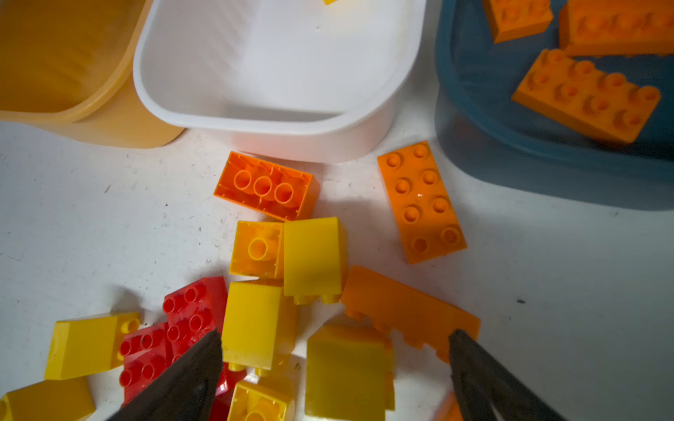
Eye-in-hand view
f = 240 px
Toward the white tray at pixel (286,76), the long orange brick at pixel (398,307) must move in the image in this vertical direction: up.
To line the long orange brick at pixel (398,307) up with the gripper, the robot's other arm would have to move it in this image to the left.
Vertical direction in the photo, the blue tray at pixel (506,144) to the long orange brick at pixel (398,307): down.
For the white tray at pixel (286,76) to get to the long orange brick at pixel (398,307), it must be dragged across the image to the right.
